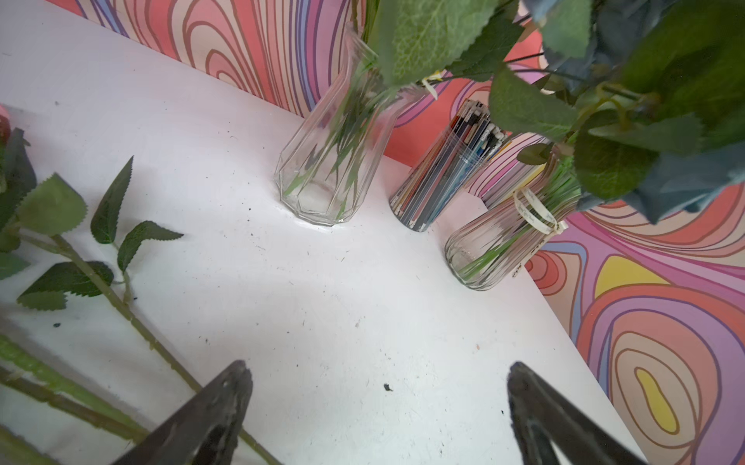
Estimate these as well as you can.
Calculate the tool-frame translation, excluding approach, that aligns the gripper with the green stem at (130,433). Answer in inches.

Left by 5.2 inches, down by 2.7 inches

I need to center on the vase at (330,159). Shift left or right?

Left

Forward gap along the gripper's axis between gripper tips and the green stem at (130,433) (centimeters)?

1.6 centimeters

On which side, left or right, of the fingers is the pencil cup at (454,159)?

Right

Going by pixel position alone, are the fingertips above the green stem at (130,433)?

Yes

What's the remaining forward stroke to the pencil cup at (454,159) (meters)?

0.302 meters

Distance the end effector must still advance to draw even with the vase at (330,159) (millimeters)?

215 millimeters

